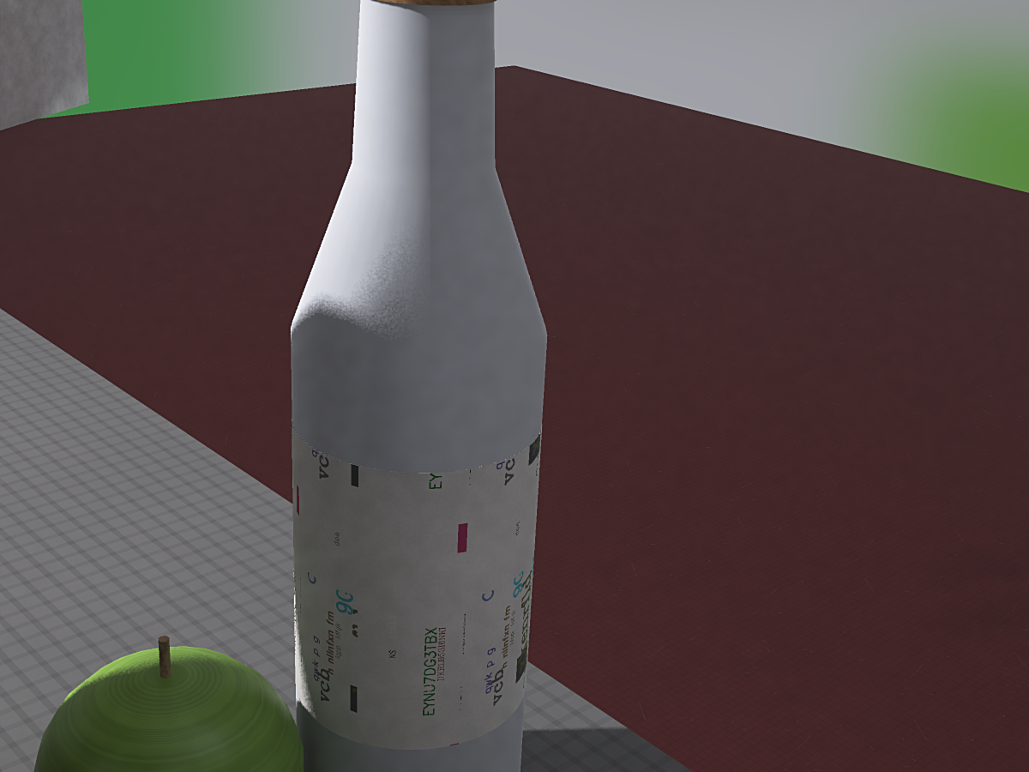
[request] Find which of pixel [162, 654] and pixel [285, 452] lies farther from the camera.
[reply] pixel [285, 452]
[request] Between pixel [598, 294] and pixel [825, 455], how far is it, in centimeters?
[reply] 96.5
[request] What depth would a depth sensor at the camera report for pixel [825, 455], in centimeters?
[reply] 268.3
[request] Find out if pixel [598, 294] is farther than 200 centimeters from the camera
[reply] Yes
